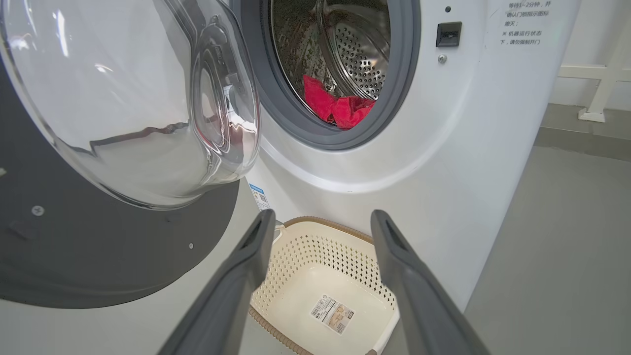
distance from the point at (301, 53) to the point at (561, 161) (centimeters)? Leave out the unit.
81.0

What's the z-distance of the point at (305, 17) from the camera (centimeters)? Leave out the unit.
55.4

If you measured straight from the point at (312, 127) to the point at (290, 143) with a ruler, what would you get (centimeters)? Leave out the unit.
6.5

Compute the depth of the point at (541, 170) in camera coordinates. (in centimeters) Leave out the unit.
67.2

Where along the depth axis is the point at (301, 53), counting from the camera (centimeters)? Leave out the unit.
55.8

